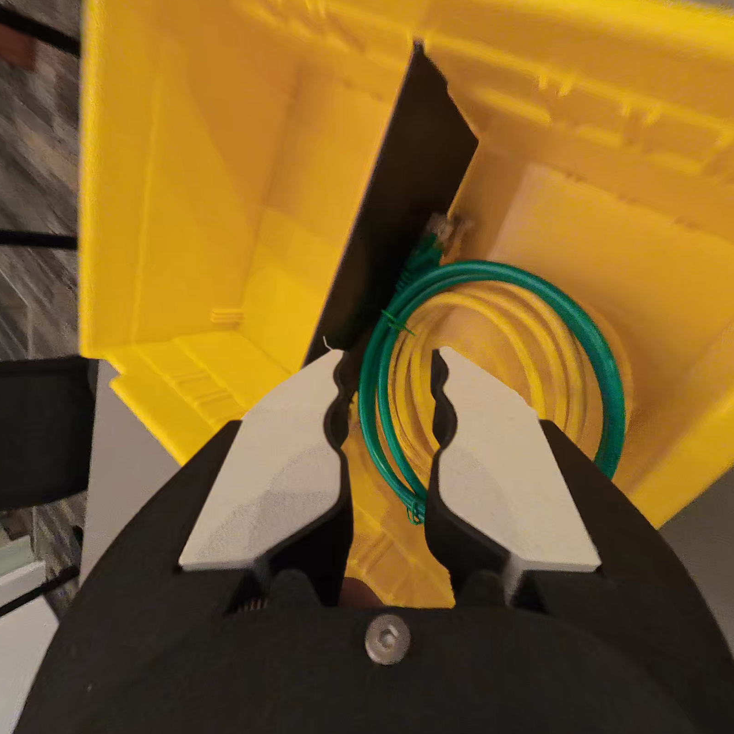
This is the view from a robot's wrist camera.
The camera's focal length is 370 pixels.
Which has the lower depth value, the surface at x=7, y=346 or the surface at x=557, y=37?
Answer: The surface at x=557, y=37.
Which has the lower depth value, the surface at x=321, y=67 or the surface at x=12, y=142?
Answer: The surface at x=321, y=67.
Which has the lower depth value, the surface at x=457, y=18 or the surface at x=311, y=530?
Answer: The surface at x=311, y=530.
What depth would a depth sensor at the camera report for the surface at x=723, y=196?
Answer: 10.7 cm.
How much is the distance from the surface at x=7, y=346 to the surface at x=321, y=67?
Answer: 380.7 cm.
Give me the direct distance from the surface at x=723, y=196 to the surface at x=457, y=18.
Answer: 9.3 cm.
